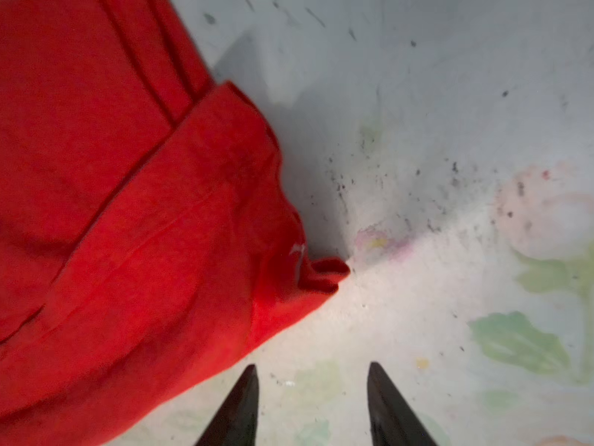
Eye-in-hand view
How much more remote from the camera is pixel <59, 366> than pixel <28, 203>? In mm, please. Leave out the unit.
32
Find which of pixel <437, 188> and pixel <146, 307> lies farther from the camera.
pixel <146, 307>
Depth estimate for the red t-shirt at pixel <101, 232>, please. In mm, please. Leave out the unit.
132
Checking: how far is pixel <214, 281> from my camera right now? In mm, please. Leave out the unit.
133
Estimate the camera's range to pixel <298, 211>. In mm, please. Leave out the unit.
120
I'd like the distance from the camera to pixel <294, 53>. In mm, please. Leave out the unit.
101
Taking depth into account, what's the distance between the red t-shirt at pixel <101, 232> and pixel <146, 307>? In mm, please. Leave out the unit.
45
